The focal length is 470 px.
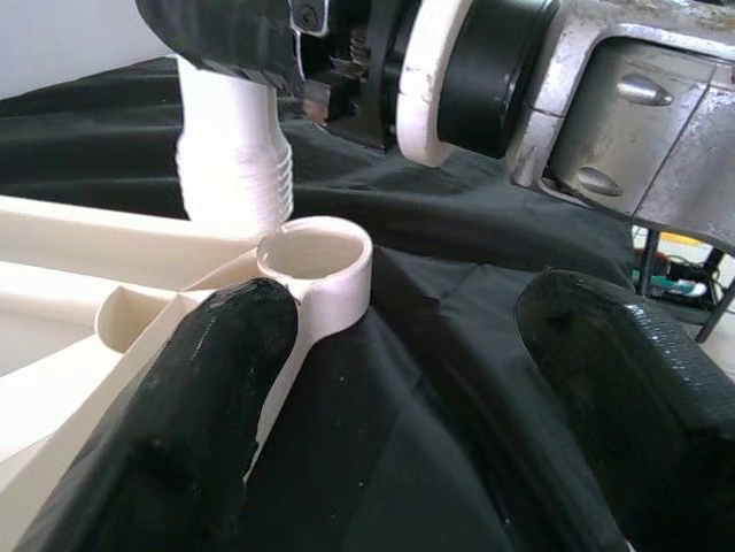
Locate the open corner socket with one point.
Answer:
(317, 258)

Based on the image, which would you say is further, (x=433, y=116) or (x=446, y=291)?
(x=446, y=291)

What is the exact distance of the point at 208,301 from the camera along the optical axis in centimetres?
8.1

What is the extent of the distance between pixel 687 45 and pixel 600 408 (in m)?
0.072

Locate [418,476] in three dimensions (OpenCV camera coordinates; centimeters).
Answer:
(2.2, 9.4, 21.7)

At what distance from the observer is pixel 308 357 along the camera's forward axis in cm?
27.6

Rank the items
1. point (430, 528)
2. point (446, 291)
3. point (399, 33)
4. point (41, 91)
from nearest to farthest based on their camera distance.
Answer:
point (399, 33) → point (430, 528) → point (446, 291) → point (41, 91)

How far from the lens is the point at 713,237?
105 mm

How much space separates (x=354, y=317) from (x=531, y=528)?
148 mm

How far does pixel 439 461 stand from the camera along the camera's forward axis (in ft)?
0.737

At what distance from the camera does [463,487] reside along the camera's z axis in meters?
0.215

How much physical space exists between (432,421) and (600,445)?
0.177m

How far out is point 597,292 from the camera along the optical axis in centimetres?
7.8

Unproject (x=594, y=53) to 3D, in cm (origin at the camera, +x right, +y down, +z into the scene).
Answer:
(4.7, -4.7, 9.9)

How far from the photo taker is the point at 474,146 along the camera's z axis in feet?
0.391

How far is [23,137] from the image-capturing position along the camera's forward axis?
0.488 metres

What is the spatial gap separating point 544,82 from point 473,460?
0.182 meters

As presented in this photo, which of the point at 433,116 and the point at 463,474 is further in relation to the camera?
the point at 463,474
